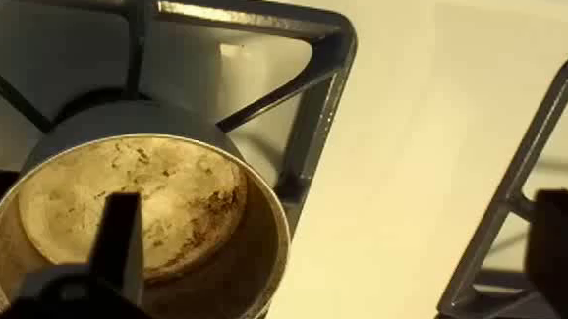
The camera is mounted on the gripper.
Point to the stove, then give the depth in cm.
<385, 143>, 48.3 cm
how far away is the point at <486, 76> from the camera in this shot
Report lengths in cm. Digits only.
47.2
